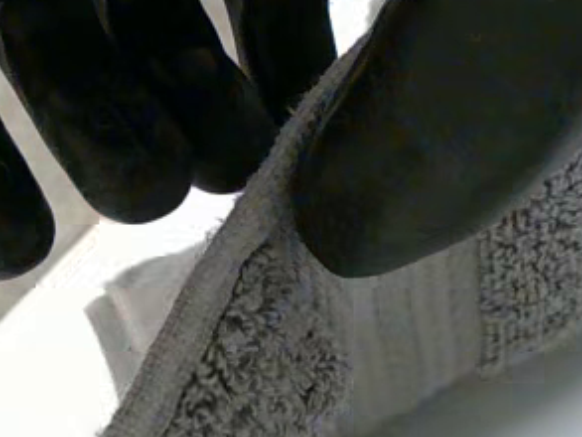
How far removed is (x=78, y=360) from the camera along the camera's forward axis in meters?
0.481

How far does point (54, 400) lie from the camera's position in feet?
1.507

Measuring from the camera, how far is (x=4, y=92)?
612 millimetres

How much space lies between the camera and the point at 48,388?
0.476 metres

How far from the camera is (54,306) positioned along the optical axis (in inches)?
22.44
